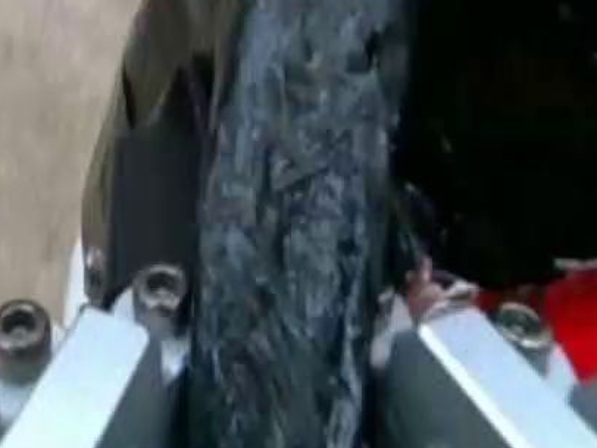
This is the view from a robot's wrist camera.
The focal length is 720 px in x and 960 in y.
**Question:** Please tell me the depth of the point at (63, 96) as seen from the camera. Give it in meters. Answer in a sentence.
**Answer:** The point at (63, 96) appears at a camera distance of 0.45 metres.

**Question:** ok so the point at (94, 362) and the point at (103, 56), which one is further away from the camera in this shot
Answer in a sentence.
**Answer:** Checking the point at (94, 362) against the point at (103, 56), the farther from the camera turns out to be the point at (103, 56).

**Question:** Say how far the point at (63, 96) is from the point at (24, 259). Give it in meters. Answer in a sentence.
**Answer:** Taking depth into account, the point at (63, 96) and the point at (24, 259) are 0.09 metres apart.

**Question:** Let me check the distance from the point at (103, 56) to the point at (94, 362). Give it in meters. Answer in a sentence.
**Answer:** In the real scene, the point at (103, 56) and the point at (94, 362) are separated by 0.41 metres, point to point.

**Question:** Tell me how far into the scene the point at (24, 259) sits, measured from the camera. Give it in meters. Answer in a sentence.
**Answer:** The point at (24, 259) lies at roughly 0.41 metres from the camera.

